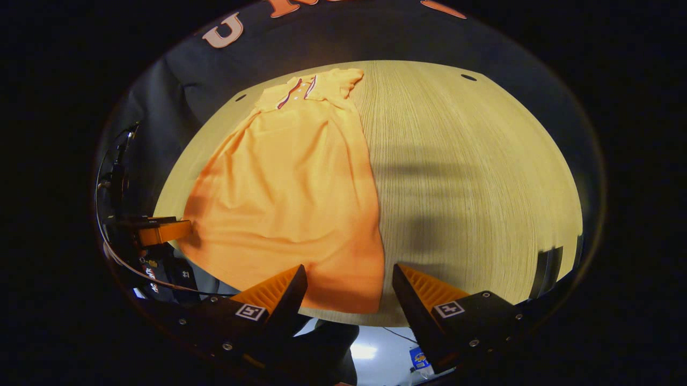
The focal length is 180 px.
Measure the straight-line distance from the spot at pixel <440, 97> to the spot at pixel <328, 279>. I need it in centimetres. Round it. 36 centimetres
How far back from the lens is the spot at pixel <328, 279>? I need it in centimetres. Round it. 13 centimetres
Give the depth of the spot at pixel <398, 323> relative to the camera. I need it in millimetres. 104 millimetres
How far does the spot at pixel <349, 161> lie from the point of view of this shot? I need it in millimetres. 185 millimetres
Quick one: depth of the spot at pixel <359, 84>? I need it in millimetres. 301 millimetres
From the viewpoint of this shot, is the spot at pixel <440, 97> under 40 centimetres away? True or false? true
